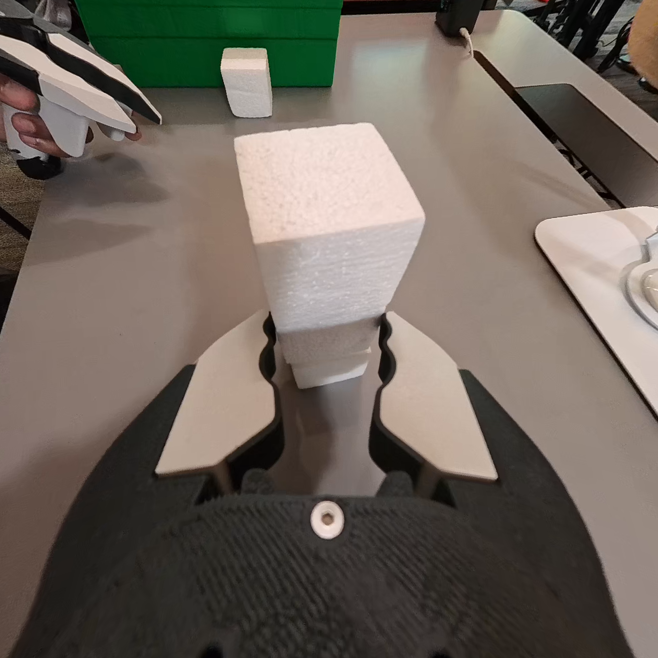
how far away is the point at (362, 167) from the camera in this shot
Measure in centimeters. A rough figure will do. I'd say 8 cm.
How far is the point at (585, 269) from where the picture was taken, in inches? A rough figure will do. I'd say 10 in.
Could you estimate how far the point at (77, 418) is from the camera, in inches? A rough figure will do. Somewhere near 7 in.
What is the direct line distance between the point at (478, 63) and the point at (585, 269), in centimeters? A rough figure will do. Looks like 40 cm.
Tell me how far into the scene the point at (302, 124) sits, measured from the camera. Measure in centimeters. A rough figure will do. Looks like 35 cm.
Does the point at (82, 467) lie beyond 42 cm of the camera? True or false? false
